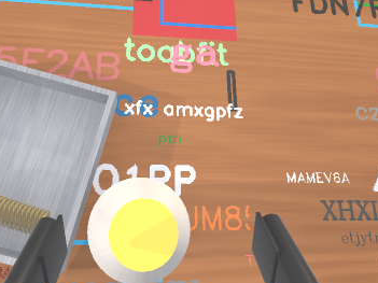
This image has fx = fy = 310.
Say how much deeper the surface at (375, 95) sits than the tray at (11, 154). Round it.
3 in
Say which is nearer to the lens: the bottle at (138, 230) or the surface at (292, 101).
the bottle at (138, 230)
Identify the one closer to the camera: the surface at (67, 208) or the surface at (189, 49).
the surface at (67, 208)
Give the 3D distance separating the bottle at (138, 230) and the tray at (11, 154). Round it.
7 in
